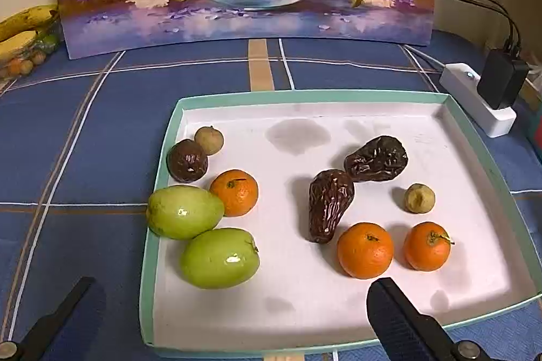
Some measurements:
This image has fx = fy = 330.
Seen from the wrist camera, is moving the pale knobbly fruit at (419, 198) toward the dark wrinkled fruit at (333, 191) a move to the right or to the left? left
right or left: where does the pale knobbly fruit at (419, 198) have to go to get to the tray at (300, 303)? left
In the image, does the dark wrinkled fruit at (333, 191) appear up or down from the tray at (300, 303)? up
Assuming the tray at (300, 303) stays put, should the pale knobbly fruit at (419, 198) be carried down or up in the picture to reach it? down
